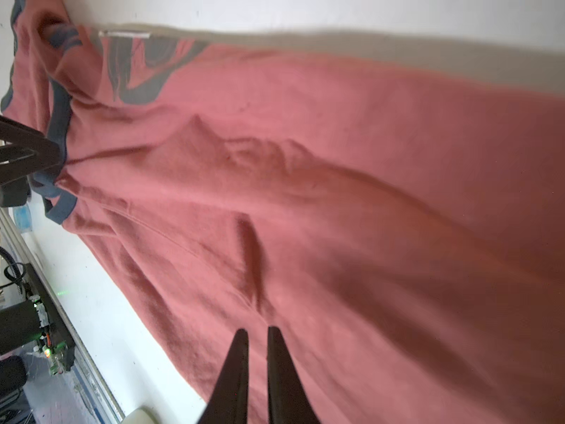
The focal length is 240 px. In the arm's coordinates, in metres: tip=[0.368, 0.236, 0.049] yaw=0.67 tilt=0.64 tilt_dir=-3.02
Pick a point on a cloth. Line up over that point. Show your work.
Cloth: pixel (313, 183)
Spot straight below the gripper: (283, 307)
Gap right in the image ≈ 0.015 m
Gap up in the image ≈ 0.058 m
Image right, in the arm's axes = (cos(yaw), sin(yaw)) = (cos(0.67), sin(0.67)) = (0.784, 0.621)
Image up, in the arm's axes = (-sin(yaw), cos(yaw)) = (-0.621, 0.784)
Move = gap right × image right + gap up × image up = 0.015 × (0.784, 0.621) + 0.058 × (-0.621, 0.784) = (-0.024, 0.055) m
Target = tip + move = (0.368, 0.236) + (-0.024, 0.055) = (0.344, 0.291) m
Distance to move = √((-0.024)² + 0.055²) = 0.060 m
Lined up already (within 0.02 m)? 0.060 ≥ 0.02, so no
